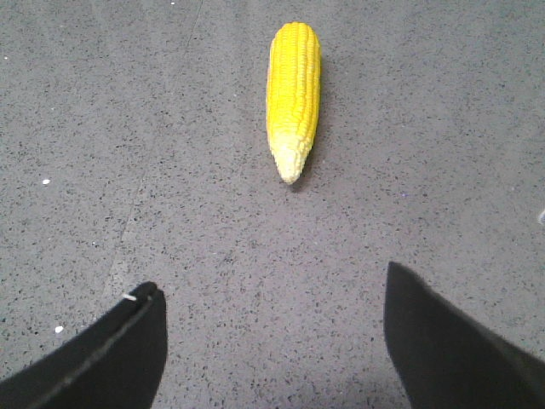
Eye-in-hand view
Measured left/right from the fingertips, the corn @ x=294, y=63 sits 1.7 centimetres to the right.
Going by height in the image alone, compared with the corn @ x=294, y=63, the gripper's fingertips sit lower.
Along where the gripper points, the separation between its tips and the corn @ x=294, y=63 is 29.5 centimetres.
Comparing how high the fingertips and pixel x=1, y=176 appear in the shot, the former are lower.
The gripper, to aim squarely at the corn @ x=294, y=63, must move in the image up.
